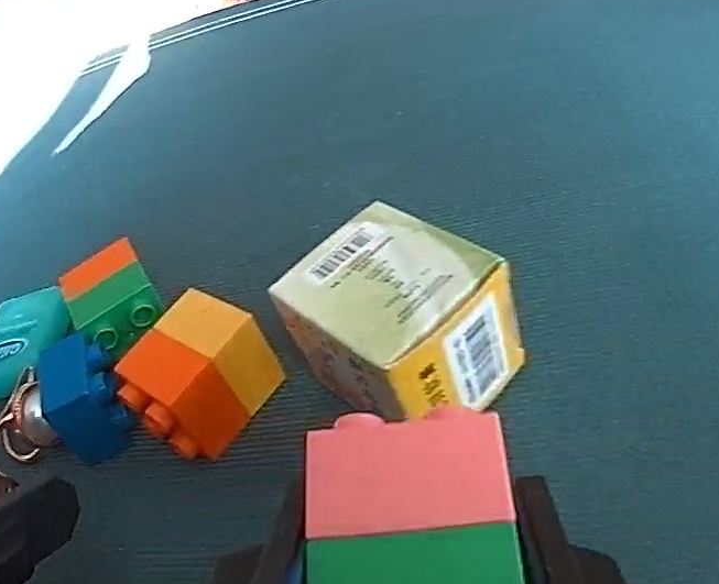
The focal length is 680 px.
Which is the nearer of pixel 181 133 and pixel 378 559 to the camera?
pixel 378 559

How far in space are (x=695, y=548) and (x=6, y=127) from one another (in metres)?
0.56

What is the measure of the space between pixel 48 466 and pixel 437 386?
0.470 feet

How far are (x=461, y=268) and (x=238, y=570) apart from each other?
100 mm

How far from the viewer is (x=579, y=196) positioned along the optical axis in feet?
0.79

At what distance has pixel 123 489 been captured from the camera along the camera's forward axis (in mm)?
201

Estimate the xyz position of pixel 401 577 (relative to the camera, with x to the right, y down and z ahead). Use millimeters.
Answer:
(5, 39, 88)

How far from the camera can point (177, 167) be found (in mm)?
340

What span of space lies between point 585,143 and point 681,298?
0.09 meters

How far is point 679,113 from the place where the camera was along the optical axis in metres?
0.26

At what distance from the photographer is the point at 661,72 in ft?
0.96

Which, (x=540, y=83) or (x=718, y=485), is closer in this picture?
(x=718, y=485)

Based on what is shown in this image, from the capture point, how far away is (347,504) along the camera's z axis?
0.316 ft

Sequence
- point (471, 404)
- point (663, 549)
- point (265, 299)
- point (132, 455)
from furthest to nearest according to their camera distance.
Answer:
point (265, 299)
point (132, 455)
point (471, 404)
point (663, 549)

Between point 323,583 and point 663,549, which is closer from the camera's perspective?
point 323,583

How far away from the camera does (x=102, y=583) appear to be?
177 mm

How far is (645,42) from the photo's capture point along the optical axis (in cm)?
31.8

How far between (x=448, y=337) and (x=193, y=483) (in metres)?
0.09

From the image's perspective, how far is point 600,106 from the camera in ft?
0.92

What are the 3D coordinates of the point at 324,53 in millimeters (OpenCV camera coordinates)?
(-23, -148, 403)

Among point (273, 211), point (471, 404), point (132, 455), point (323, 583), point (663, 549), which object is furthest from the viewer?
point (273, 211)

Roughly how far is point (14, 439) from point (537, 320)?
0.629 feet

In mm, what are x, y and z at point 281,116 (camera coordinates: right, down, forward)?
(-42, -93, 351)
